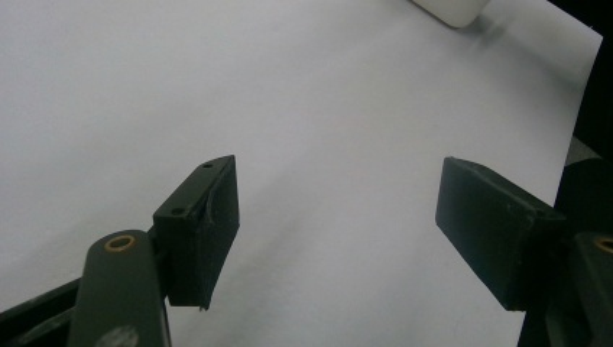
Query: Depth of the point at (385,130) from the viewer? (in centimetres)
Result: 22.6 centimetres
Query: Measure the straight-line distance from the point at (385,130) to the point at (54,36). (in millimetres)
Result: 221 millimetres
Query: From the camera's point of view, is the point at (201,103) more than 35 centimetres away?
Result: no
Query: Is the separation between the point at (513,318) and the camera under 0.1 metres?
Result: no
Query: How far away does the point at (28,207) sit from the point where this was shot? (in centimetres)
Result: 14.0 centimetres
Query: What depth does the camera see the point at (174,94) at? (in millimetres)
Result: 193 millimetres
